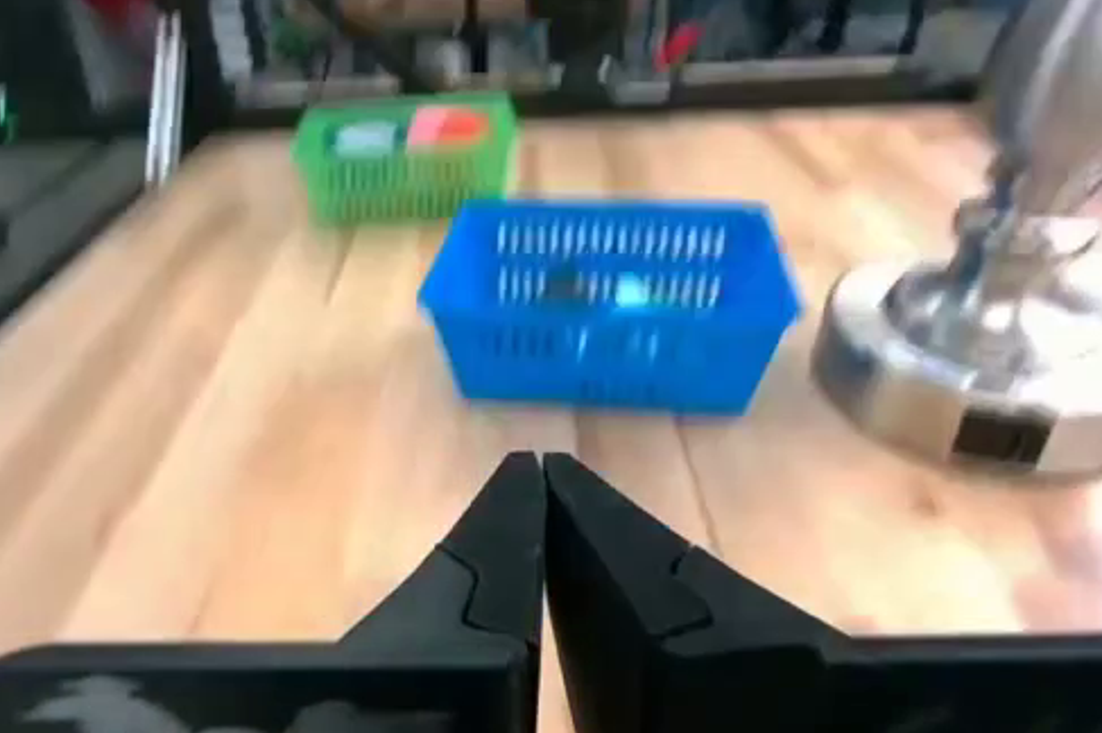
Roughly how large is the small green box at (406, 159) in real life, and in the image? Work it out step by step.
Real size: about 14.7 cm
Edges: (298, 168), (513, 151)
Size in pixels = sqrt((513 - 298)^2 + (168 - 151)^2) = 216 px
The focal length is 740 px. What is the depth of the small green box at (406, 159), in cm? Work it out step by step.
Distance from the camera = focal length * real size / size in pixels = 740 * 14.7 / 216 = 50.4 cm
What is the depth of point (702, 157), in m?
0.61
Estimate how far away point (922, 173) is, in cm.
54.8
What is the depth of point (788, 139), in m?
0.63
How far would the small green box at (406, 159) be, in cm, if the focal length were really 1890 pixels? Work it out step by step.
Distance from the camera = focal length * real size / size in pixels = 1890 * 14.7 / 216 = 128.6 cm
